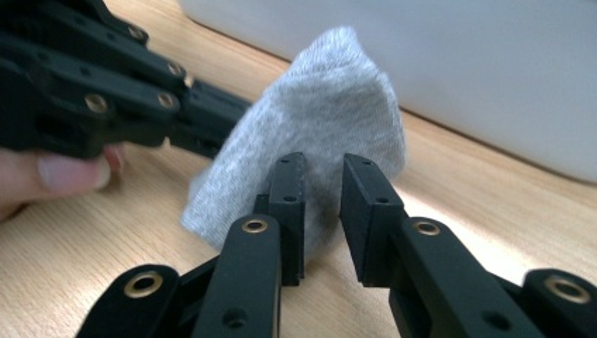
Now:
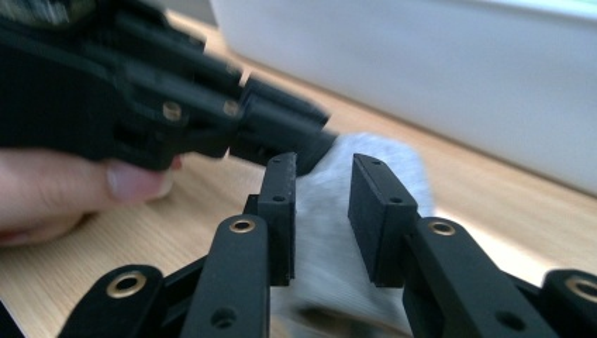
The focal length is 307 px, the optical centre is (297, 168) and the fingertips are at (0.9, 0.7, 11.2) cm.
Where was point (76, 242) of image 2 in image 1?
[15, 227]
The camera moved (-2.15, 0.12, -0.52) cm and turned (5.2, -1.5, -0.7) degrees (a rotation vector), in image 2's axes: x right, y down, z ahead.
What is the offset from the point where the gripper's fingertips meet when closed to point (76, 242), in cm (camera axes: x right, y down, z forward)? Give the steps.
Same point in image 1: (15, 227)
Lens distortion: small
With the camera's turn undone = (15, 227) rotated by (-5.2, 1.5, 0.7) degrees = (23, 251)
Parallax in x = 23 - 76 = -53 px
Pixels from centre = 23 - 297 = -274 px
Depth = (focal length × move right - pixels from centre × move ahead) / parallax = (307 × (-2.15) - (-274) × (-0.52)) / (-53) = (-660.05 - 142.48) / (-53) = -802.53 / (-53) = 15.1 cm
Right of the camera = (x - centre x) × depth / focal length = (76 - 297) × 15.1 / 307 = -10.9 cm
Down from the camera = (y - centre y) × depth / focal length = (242 - 168) × 15.1 / 307 = 3.6 cm
From the fingertips = (right, down, depth) - fingertips = (-10.9, 3.6, 15.1) - (0.9, 0.7, 11.2) = (-11.8, 2.9, 3.9) cm
Is that point where the fingertips would close? no
